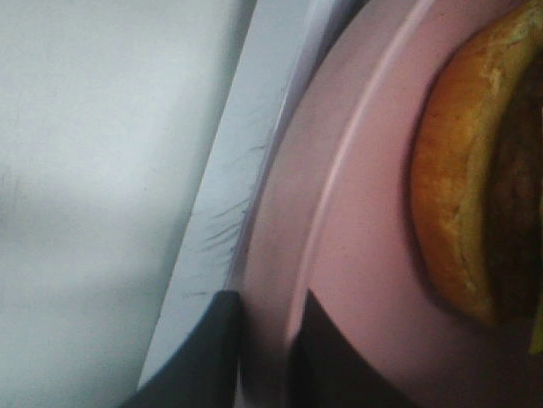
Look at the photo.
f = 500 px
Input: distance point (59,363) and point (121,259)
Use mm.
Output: 38
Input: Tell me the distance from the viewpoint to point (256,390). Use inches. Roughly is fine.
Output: 4
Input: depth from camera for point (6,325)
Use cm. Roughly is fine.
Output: 15
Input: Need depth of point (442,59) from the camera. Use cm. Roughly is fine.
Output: 16
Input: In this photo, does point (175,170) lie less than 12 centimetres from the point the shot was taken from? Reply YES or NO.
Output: NO
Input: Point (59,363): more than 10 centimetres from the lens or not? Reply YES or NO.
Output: YES
